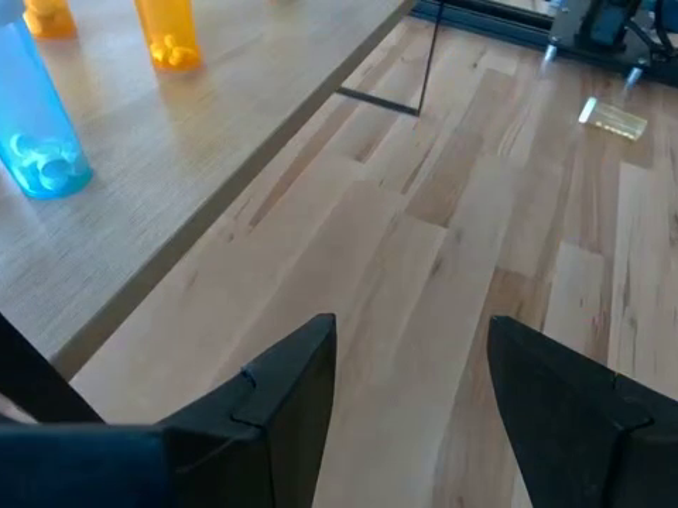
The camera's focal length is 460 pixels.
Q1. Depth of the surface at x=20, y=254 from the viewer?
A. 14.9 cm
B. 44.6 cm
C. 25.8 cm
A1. A

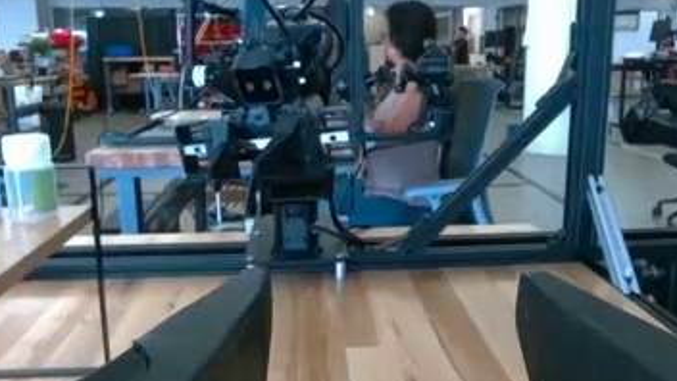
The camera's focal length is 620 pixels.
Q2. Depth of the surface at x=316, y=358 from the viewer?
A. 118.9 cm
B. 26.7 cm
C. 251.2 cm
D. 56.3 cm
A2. D

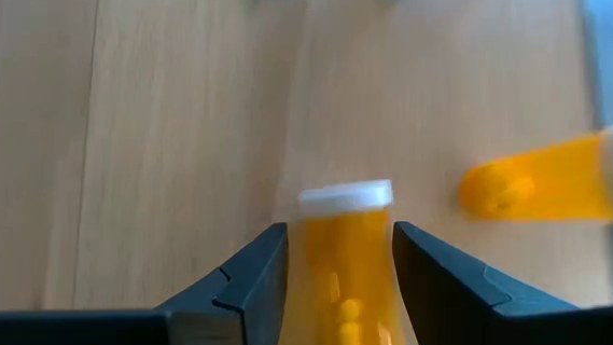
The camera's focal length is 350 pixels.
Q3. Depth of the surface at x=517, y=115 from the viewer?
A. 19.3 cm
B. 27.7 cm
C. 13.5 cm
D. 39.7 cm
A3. C

